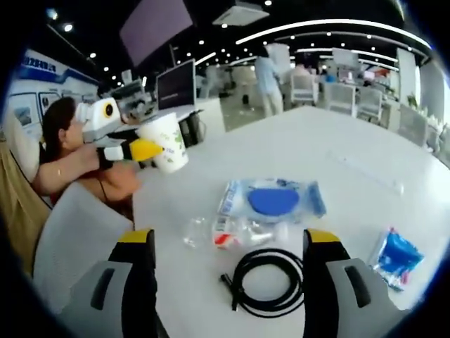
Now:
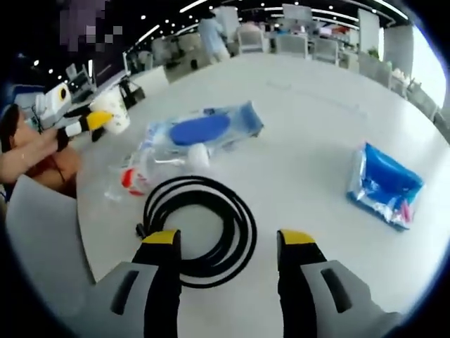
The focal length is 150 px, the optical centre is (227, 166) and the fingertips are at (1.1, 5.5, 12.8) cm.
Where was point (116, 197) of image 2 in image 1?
[194, 244]
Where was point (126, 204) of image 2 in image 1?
[205, 252]
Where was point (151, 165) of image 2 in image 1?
[247, 235]
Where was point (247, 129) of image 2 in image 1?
[314, 211]
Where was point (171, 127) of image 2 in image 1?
[248, 190]
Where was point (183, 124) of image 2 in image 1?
[260, 191]
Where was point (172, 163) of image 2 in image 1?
[263, 235]
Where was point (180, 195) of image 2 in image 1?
[263, 258]
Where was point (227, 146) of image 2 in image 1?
[297, 222]
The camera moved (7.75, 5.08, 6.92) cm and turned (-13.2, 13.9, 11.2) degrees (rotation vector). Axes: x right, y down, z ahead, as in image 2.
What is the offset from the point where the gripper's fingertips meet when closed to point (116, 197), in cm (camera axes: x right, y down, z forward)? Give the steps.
Same point in image 1: (194, 244)
Lens distortion: too large to triangulate
Depth by eye ~ 19.3 cm
Right of the camera ~ -18.4 cm
Down from the camera ~ 5.1 cm
From the fingertips = (right, down, depth) - fingertips = (-18.4, 5.1, 19.3) - (1.1, 5.5, 12.8) = (-19.5, -0.4, 6.5) cm
Between the fingers? no
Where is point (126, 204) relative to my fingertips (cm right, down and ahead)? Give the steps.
Same point in image 1: (205, 252)
Lens distortion: too large to triangulate
Depth by eye ~ 18.1 cm
Right of the camera ~ -15.2 cm
Down from the camera ~ 5.7 cm
From the fingertips = (right, down, depth) - fingertips = (-15.2, 5.7, 18.1) - (1.1, 5.5, 12.8) = (-16.3, 0.2, 5.3) cm
Between the fingers? no
